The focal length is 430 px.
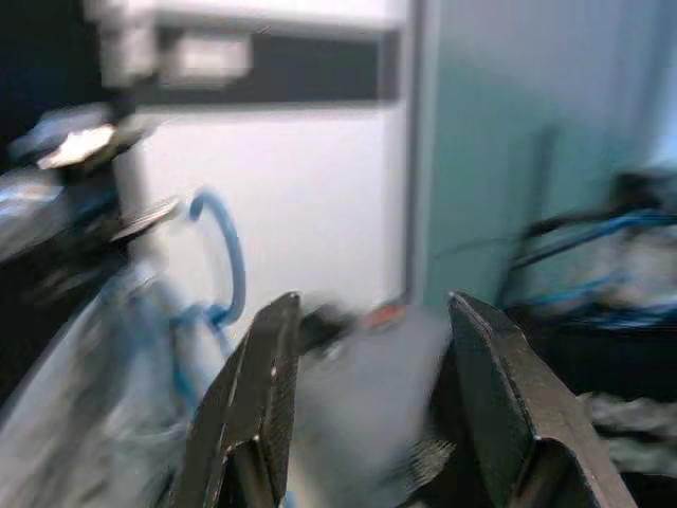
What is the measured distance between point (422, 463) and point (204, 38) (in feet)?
2.914

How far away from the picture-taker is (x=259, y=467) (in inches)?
2.71

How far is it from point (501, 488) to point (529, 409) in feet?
0.062

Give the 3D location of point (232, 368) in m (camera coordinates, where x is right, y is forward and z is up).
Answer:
(-0.021, 0.082, -0.024)

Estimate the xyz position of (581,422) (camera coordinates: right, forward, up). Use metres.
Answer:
(0.039, 0.069, -0.029)

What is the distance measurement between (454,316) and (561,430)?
0.141 feet

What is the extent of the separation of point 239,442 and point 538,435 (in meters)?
0.047

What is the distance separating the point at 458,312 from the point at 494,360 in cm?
2.2

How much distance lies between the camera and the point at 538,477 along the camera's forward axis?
70 millimetres

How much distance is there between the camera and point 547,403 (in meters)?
0.072

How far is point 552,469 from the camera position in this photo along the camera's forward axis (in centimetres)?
6.8

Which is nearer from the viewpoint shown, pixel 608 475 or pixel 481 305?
pixel 608 475

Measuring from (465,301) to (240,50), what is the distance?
98.9 centimetres

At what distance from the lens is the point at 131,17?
81.2 cm

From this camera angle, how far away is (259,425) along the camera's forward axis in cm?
7.0

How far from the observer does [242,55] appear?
96.1 centimetres

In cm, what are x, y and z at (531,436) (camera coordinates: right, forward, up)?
(3.0, 6.8, -3.0)

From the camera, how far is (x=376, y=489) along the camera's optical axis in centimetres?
87.6

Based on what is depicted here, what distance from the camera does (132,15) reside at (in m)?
0.811
